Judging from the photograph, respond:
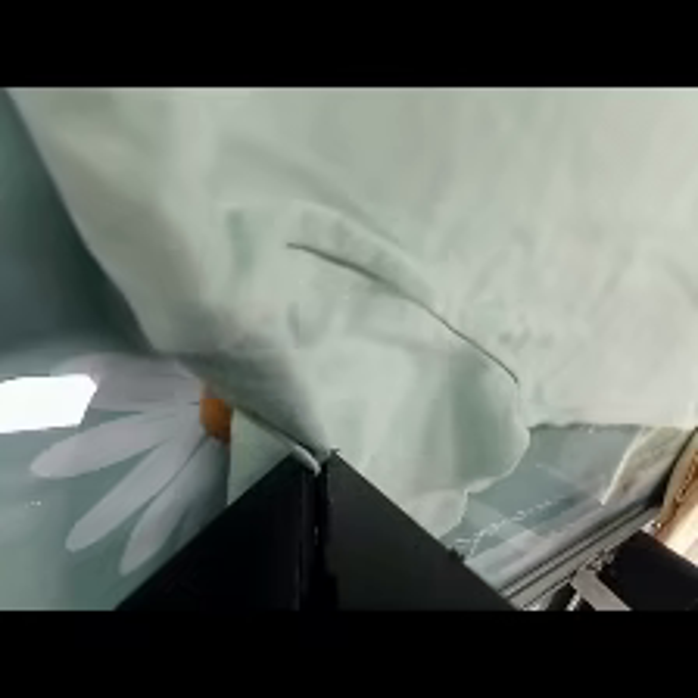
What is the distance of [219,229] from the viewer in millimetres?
166

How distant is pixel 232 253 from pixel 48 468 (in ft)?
0.208

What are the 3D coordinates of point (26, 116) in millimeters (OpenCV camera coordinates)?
(-50, -41, 124)

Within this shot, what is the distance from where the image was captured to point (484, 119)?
0.216 m

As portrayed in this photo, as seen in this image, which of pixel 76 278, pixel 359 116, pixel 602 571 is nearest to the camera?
pixel 76 278

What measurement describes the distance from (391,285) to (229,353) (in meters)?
0.065

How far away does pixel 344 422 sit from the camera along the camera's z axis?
0.243 metres

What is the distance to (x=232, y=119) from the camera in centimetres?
15.7

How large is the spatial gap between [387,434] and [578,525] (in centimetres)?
33.2

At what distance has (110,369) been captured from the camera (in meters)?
0.165

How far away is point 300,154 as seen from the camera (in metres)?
0.176

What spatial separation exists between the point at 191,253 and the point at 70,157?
35mm

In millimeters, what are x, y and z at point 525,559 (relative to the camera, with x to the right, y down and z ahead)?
(131, 131, 492)

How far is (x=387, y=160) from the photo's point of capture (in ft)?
0.647

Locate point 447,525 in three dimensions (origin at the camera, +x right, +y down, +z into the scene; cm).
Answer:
(5.8, 7.8, 35.5)

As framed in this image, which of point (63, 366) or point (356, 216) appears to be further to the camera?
point (356, 216)

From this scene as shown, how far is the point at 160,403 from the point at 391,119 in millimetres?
91

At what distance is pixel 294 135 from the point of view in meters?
0.171

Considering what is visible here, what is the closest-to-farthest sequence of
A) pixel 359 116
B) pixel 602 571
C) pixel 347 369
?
pixel 359 116 → pixel 347 369 → pixel 602 571

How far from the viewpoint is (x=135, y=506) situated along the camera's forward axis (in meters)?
0.192

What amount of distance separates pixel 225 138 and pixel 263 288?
39 mm

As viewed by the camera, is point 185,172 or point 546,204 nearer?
point 185,172

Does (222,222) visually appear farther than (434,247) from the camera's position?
No
